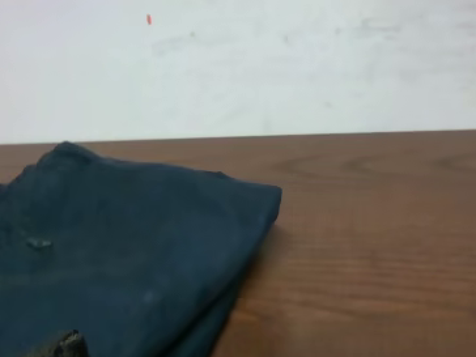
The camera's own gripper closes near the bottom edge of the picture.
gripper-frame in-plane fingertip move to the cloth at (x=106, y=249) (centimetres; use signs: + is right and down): [-12.8, 8.9]
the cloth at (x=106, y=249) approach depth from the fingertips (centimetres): 17.9
